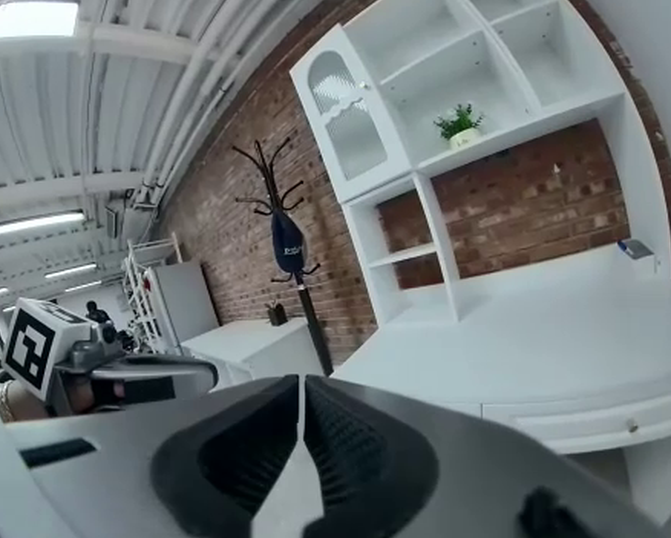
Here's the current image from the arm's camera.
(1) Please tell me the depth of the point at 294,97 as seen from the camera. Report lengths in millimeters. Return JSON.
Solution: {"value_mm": 1213}
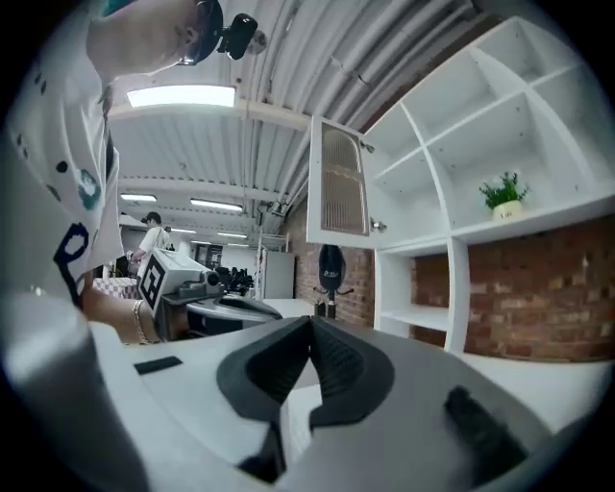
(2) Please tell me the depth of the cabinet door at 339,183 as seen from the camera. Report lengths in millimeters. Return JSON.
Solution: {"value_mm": 546}
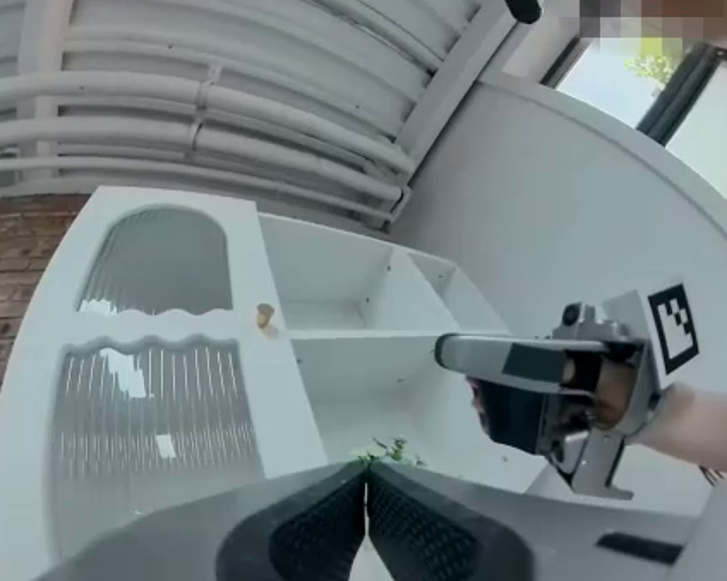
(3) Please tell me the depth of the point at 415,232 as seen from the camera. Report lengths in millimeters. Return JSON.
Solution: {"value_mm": 1549}
